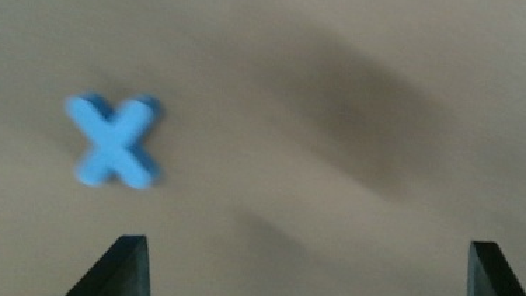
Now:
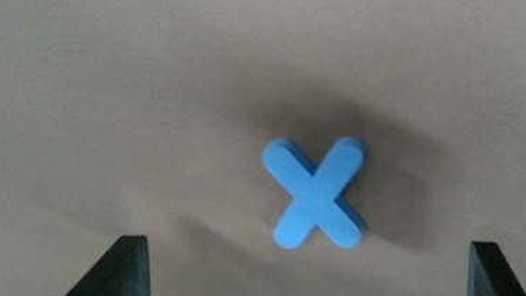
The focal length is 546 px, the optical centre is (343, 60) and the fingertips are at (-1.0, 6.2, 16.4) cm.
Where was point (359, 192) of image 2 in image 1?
[157, 144]
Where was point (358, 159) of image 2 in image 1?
[146, 114]
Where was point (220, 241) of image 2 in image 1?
[37, 176]
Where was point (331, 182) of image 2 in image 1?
[125, 132]
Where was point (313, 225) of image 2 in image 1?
[107, 167]
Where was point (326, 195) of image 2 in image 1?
[120, 143]
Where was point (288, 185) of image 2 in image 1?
[86, 132]
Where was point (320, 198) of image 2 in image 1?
[113, 144]
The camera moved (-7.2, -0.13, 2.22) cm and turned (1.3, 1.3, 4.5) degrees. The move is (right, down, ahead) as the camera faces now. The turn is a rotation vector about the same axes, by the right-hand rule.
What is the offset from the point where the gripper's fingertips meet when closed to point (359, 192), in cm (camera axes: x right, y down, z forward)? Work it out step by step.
Same point in image 1: (157, 144)
Lens distortion: small
Without the rotation = (157, 144) rotated by (-1.3, -1.3, -4.5) degrees = (150, 172)
Shift in x = 150 - 359 = -209 px
Pixels from centre = 150 - 343 = -193 px
Depth = (focal length · move right - pixels from centre · move ahead) / shift = (546 · (-7.2) - (-193) · 2.22) / (-209) = (-3931.2 - (-428.46)) / (-209) = -3502.74 / (-209) = 16.8 cm
Right of the camera = (x - centre x) · depth / focal length = (359 - 343) · 16.8 / 546 = 0.5 cm
Down from the camera = (y - centre y) · depth / focal length = (192 - 60) · 16.8 / 546 = 4.1 cm
From the fingertips = (right, down, depth) - fingertips = (0.5, 4.1, 16.8) - (-1.0, 6.2, 16.4) = (1.5, -2.1, 0.4) cm
If I closed now, would that point be between the fingertips? no
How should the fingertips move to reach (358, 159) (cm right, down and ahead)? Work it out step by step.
Same point in image 1: (146, 114)
Lens distortion: small
Without the rotation = (146, 114) rotated by (-1.3, -1.3, -4.5) degrees = (137, 143)
Shift in x = 137 - 358 = -221 px
Pixels from centre = 137 - 343 = -206 px
Depth = (focal length · move right - pixels from centre · move ahead) / shift = (546 · (-7.2) - (-206) · 2.22) / (-221) = (-3931.2 - (-457.32)) / (-221) = -3473.88 / (-221) = 15.7 cm
Right of the camera = (x - centre x) · depth / focal length = (358 - 343) · 15.7 / 546 = 0.4 cm
Down from the camera = (y - centre y) · depth / focal length = (159 - 60) · 15.7 / 546 = 2.8 cm
From the fingertips = (right, down, depth) - fingertips = (0.4, 2.8, 15.7) - (-1.0, 6.2, 16.4) = (1.4, -3.4, -0.7) cm
If I closed now, would that point be between the fingertips? no
